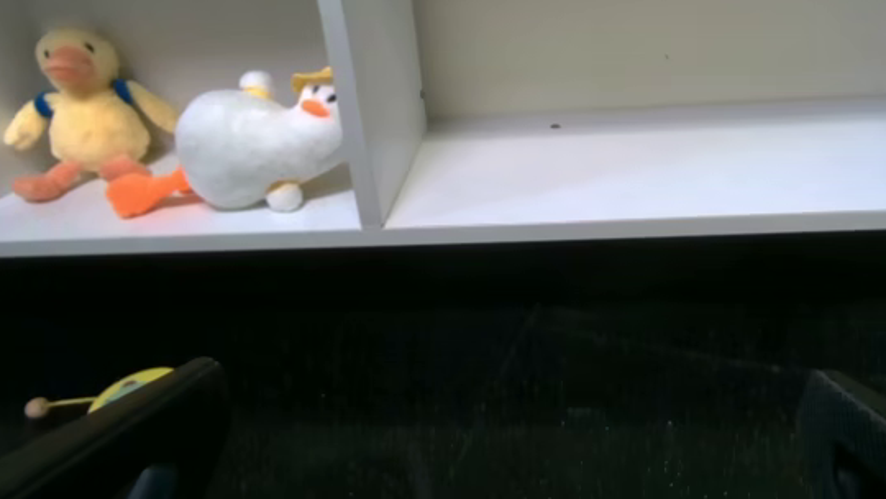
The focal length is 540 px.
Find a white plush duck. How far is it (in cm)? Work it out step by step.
Position in the image: (258, 146)
Opposite edges: (220, 91), (227, 207)
Size in the image = sqrt((227 - 220)^2 + (207 - 91)^2) = 116 px
Actual size: about 7.5 cm
Distance from the camera = focal length * actual size / size in the image = 540 * 7.5 / 116 = 34.9 cm
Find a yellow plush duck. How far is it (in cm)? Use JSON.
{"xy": [74, 115], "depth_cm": 40.4}
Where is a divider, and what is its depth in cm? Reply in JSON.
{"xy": [365, 64], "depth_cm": 29.5}
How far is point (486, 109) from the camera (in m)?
0.487
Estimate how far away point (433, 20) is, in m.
0.448
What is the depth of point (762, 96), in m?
0.479
